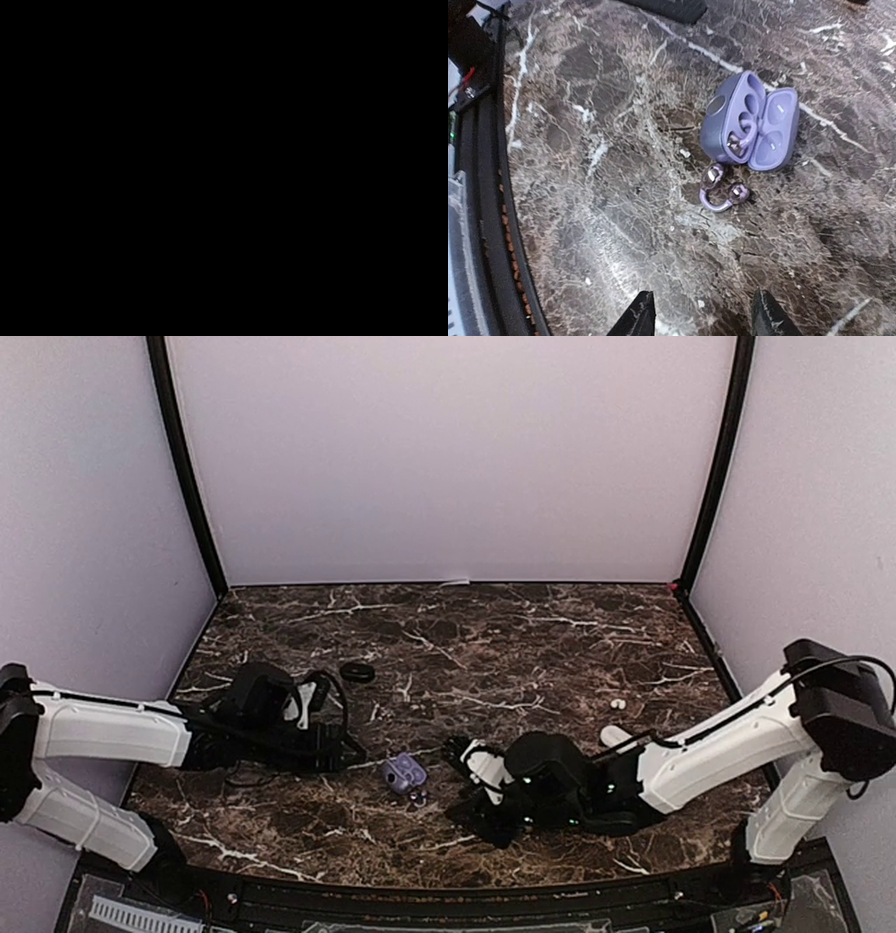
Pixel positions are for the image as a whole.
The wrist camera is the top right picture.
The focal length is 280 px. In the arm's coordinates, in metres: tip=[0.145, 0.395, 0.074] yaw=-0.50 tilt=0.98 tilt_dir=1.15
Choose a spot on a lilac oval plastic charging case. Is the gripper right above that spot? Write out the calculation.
Lilac oval plastic charging case: pixel (731, 111)
Spot straight below the gripper: (715, 306)
Error right in the image ≈ 0.014 m
Error up in the image ≈ 0.101 m
Image right, in the arm's axes = (cos(yaw), sin(yaw)) = (cos(-0.50), sin(-0.50)) = (0.878, -0.479)
Image up, in the arm's axes = (-sin(yaw), cos(yaw)) = (0.479, 0.878)
Move = error right * image right + error up * image up = 0.014 * (0.878, -0.479) + 0.101 * (0.479, 0.878) = (0.061, 0.082) m
Goal = tip + move = (0.145, 0.395) + (0.061, 0.082) = (0.206, 0.477) m
Length of the move = sqrt(0.061^2 + 0.082^2) = 0.102 m
Lined up (within 0.02 m)? 0.102 >= 0.02, so no
